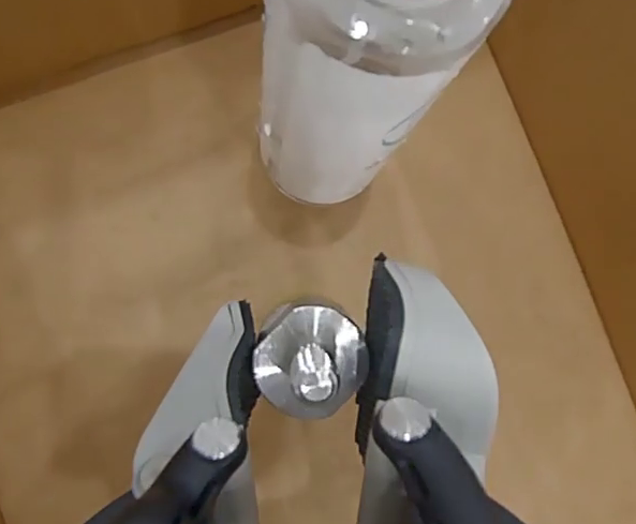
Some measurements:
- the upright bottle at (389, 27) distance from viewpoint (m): 0.079
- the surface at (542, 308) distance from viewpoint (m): 0.175
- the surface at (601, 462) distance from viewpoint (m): 0.169
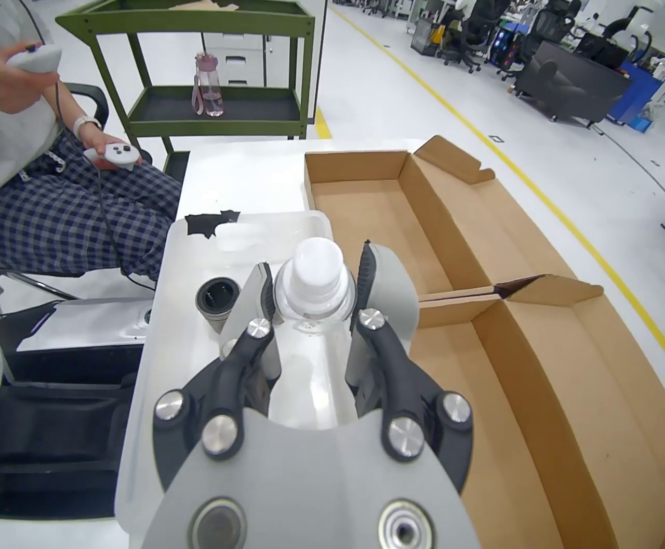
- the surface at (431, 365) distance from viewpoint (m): 0.322
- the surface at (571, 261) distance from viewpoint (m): 1.302
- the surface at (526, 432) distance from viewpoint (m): 0.274
